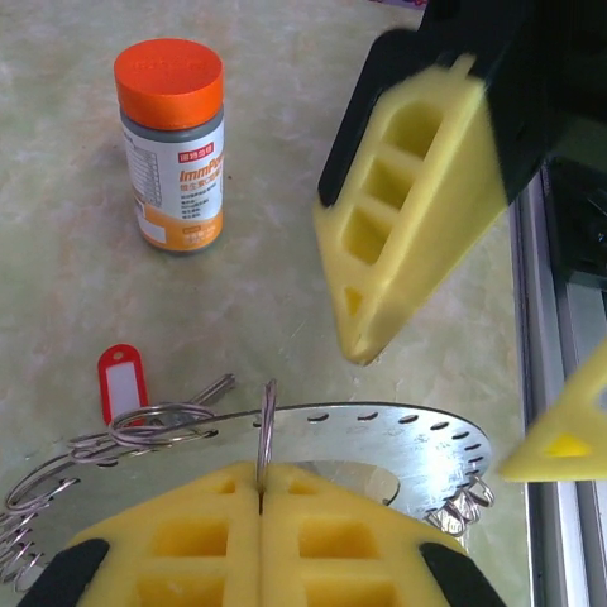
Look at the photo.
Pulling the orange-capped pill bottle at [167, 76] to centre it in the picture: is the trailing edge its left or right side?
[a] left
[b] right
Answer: [a] left
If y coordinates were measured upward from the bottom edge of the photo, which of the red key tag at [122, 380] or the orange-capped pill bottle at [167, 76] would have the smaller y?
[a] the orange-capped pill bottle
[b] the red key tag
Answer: [b] the red key tag
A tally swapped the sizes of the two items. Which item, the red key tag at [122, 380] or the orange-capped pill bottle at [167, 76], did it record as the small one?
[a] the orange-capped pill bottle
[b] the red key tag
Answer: [a] the orange-capped pill bottle
